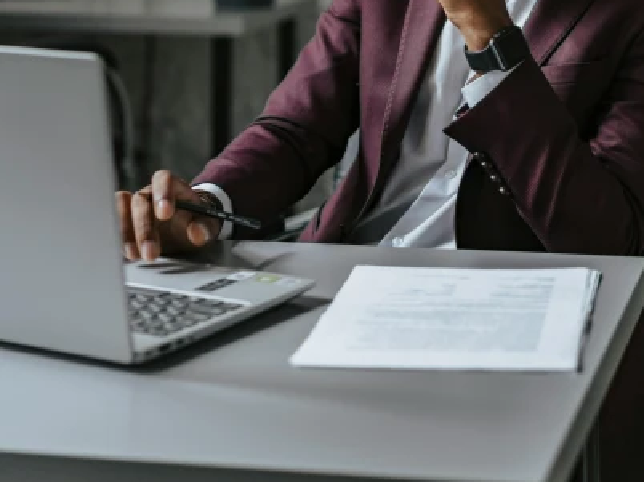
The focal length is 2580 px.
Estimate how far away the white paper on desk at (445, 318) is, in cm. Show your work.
Endpoints: (320, 316), (590, 320)
Actual size ≈ 24.5 cm
Size in pixels = sqrt((590 - 320)^2 + (320 - 316)^2) = 270 px
Depth = focal length * actual size / size in pixels = 2580 * 24.5 / 270 = 234.1 cm
